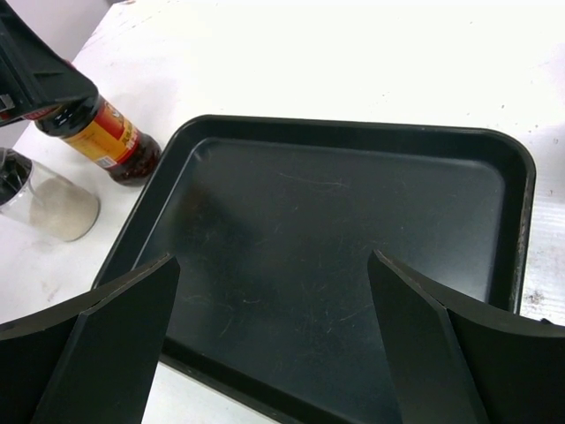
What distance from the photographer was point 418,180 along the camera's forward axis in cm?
28.6

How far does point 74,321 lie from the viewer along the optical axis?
78 millimetres

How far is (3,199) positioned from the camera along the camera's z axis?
0.33m

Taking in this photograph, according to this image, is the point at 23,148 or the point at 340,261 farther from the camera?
the point at 23,148

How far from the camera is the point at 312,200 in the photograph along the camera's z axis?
31.5 cm

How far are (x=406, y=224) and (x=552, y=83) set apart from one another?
170mm

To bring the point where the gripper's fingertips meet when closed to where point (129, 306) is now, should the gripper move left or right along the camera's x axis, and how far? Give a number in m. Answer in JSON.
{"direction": "left", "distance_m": 0.041}

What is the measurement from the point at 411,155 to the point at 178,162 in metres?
0.25

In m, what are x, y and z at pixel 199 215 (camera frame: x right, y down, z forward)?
(-0.087, 0.001, 0.355)

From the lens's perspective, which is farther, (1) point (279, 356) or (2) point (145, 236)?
(2) point (145, 236)

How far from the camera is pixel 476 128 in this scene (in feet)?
0.86

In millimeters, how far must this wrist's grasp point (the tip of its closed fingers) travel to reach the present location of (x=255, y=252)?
165

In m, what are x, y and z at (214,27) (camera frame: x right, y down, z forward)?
(-0.103, -0.275, 0.506)

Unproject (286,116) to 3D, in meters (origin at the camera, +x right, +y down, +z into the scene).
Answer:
(0.003, -0.106, 0.373)

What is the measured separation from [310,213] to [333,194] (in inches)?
1.03

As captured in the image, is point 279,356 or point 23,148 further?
point 23,148

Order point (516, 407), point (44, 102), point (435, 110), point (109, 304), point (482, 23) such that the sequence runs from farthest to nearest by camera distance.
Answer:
point (482, 23) > point (435, 110) > point (44, 102) > point (109, 304) > point (516, 407)

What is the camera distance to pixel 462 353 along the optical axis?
0.07 metres

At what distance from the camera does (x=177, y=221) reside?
36.2 centimetres

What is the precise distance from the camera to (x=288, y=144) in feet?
1.16

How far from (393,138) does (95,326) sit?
27.0cm

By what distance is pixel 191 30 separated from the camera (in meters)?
0.53

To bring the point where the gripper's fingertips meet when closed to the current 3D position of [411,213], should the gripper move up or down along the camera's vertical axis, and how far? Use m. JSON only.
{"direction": "up", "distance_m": 0.021}

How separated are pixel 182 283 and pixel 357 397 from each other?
0.598 ft

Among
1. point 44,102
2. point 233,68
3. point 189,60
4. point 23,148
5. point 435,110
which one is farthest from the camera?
point 23,148

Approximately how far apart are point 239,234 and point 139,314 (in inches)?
8.60

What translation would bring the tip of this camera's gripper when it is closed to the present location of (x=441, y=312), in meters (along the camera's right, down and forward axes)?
(0.042, 0.004, -0.068)
